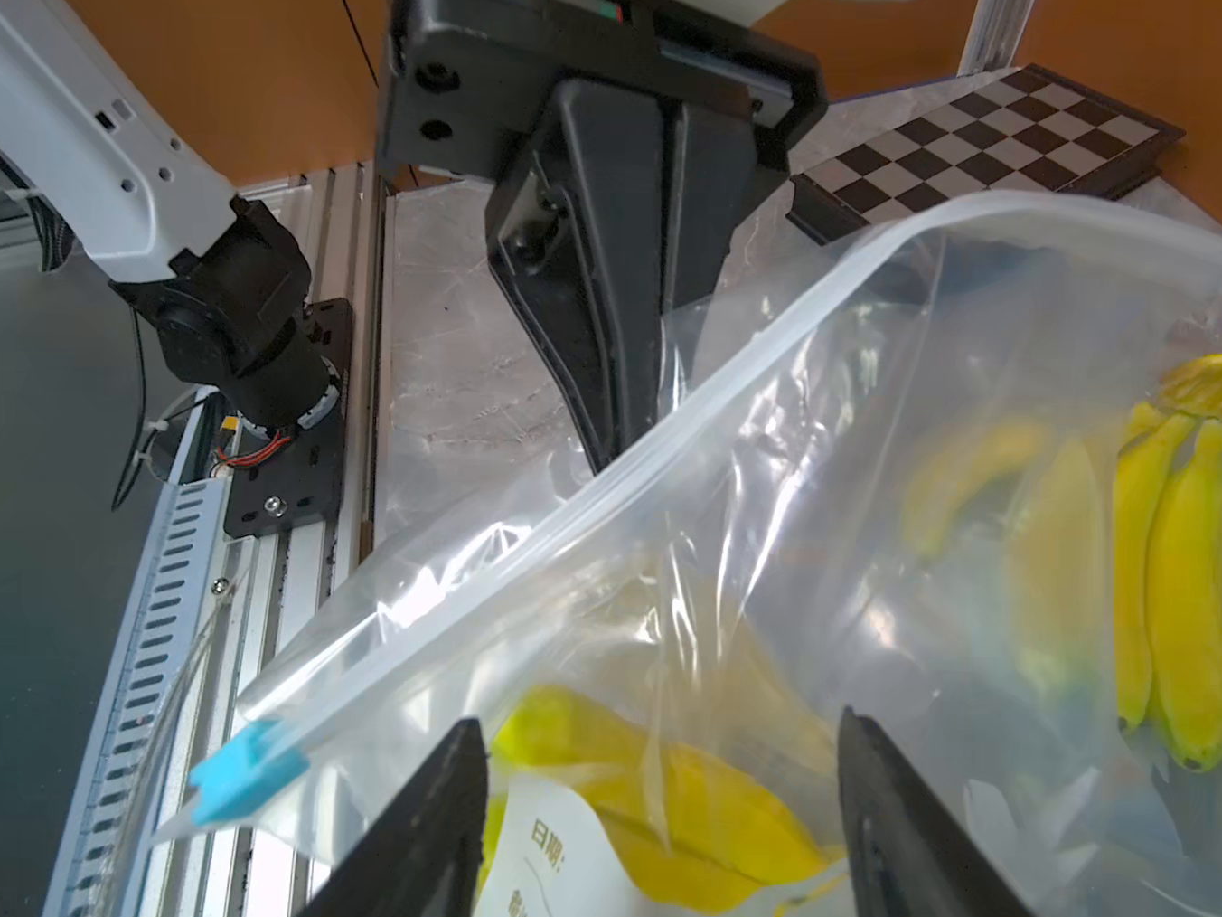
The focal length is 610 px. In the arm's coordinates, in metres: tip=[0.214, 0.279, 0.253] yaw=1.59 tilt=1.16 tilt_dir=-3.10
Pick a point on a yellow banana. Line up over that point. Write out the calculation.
Yellow banana: at (1185, 550)
Spot straight below the gripper: (688, 882)
Offset right in the image ~ 0.266 m
Offset up in the image ~ 0.133 m
Image right, in the arm's axes = (cos(yaw), sin(yaw)) = (cos(1.59), sin(1.59)) = (-0.019, 1.000)
Image up, in the arm's axes = (-sin(yaw), cos(yaw)) = (-1.000, -0.019)
Move = offset right * image right + offset up * image up = 0.266 * (-0.019, 1.000) + 0.133 * (-1.000, -0.019) = (-0.138, 0.263) m
Target = tip + move = (0.214, 0.279) + (-0.138, 0.263) = (0.076, 0.542) m
Distance to move = sqrt((-0.138)**2 + 0.263**2) = 0.297 m
Lined up already (within 0.02 m)? 0.297 >= 0.02, so no
